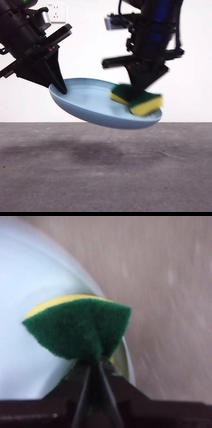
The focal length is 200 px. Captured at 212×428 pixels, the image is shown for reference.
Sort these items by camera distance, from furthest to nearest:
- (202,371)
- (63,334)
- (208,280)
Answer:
(208,280), (202,371), (63,334)

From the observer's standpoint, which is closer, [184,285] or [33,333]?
[33,333]

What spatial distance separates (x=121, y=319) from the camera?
0.446 ft

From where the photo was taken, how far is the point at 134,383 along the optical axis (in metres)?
0.252

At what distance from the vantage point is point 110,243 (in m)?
0.309

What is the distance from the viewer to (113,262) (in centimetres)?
30.0

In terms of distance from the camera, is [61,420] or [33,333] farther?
[33,333]

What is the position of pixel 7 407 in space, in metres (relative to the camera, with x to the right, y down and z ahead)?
(-0.027, 0.023, 0.054)

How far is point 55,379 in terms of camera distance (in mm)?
222

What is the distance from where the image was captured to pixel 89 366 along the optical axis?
11.3cm

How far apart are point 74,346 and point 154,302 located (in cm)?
19.6

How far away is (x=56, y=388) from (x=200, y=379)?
24.5cm

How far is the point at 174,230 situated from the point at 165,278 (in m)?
0.100

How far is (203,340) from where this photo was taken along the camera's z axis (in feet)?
0.980

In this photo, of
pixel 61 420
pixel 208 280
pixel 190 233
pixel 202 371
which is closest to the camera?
pixel 61 420

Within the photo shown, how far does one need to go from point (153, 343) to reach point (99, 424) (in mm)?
213

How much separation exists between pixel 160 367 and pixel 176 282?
0.136m

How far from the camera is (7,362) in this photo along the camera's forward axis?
216mm

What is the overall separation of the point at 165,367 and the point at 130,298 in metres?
0.104

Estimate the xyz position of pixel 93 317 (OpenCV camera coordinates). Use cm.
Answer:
(-0.8, -0.3, 12.9)

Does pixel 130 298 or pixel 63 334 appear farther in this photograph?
pixel 130 298

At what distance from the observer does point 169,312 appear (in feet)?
0.980

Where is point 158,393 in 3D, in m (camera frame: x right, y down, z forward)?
(0.065, 0.089, 0.256)
